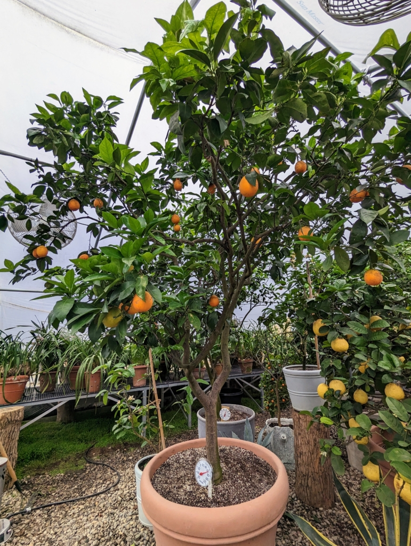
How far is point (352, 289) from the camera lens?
1115 mm

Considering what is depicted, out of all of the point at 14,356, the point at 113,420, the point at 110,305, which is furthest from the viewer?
the point at 113,420

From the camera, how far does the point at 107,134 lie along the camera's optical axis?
1.12m

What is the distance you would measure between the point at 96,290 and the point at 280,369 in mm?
2127

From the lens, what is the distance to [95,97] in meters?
1.20

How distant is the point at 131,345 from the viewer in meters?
2.17

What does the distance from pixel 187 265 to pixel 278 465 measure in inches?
32.1

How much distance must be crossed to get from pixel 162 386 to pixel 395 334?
207cm

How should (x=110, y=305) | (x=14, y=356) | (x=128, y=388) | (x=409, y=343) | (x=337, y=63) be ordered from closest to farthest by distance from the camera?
(x=110, y=305)
(x=337, y=63)
(x=409, y=343)
(x=128, y=388)
(x=14, y=356)

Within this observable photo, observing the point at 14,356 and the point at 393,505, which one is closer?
the point at 393,505

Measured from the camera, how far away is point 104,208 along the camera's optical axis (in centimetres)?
138

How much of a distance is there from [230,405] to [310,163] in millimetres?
1811

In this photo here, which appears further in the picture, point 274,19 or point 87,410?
point 87,410

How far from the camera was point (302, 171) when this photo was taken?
1.03 metres

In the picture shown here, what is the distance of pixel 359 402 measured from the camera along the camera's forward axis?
103 cm

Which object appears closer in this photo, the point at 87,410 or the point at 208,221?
the point at 208,221

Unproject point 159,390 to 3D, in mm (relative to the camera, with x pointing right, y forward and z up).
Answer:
(-498, 3156, -1277)

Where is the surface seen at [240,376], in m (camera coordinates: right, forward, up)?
(0.39, 3.19, -1.13)

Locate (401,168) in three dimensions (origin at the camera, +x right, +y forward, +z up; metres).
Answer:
(0.53, 0.78, 0.28)

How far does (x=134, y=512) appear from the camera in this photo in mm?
1550

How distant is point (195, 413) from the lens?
319 cm

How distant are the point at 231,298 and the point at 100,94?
7.50 feet

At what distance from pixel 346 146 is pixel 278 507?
1182 millimetres
